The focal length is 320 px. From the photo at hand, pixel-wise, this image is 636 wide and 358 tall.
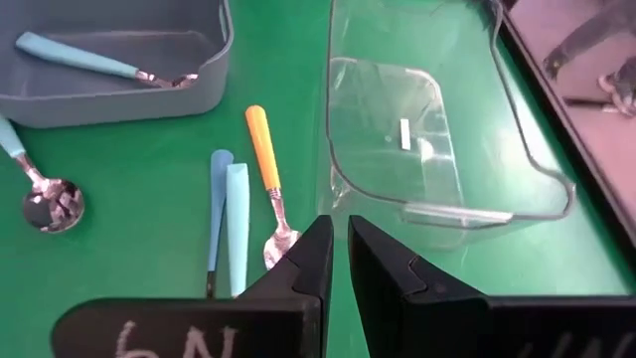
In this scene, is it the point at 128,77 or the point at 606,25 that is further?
the point at 606,25

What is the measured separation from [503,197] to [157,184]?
337 mm

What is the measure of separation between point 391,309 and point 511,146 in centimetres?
38.0

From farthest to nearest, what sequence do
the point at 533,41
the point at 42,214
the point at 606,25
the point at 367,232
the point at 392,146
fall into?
the point at 533,41 > the point at 606,25 > the point at 392,146 > the point at 42,214 > the point at 367,232

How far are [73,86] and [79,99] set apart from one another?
77mm

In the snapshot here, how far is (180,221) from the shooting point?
26.2 centimetres

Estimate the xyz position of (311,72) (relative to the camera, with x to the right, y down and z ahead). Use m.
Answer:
(-0.006, -0.122, 0.374)

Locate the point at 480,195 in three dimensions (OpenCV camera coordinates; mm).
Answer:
(169, 18, 334)

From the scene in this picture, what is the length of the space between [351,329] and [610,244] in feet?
0.98

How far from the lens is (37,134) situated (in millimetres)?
275

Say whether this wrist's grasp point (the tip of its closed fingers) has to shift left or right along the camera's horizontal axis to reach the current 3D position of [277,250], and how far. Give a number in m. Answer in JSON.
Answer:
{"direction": "left", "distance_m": 0.041}

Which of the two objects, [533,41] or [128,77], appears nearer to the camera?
[128,77]

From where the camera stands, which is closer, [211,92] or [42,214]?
[42,214]

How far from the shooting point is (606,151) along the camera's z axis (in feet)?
5.49

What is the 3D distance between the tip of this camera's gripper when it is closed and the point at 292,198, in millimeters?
184

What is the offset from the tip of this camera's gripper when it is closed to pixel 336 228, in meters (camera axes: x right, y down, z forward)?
(0.006, 0.025, 0.175)

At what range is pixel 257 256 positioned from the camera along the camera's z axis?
0.26m

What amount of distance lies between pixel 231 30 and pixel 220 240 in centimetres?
17.0

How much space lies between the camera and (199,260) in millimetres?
250

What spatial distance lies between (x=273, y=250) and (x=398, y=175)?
0.485ft

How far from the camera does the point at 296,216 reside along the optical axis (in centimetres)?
28.3

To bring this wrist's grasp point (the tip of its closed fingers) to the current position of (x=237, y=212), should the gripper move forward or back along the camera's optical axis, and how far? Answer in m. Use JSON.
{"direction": "forward", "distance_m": 0.154}

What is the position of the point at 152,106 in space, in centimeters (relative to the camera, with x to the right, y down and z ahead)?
(-14.3, -6.2, 28.0)

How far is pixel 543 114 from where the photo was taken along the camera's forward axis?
414 mm

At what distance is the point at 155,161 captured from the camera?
0.28 meters

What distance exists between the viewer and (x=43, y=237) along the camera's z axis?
237 millimetres

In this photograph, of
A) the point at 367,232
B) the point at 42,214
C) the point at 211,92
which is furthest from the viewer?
the point at 211,92
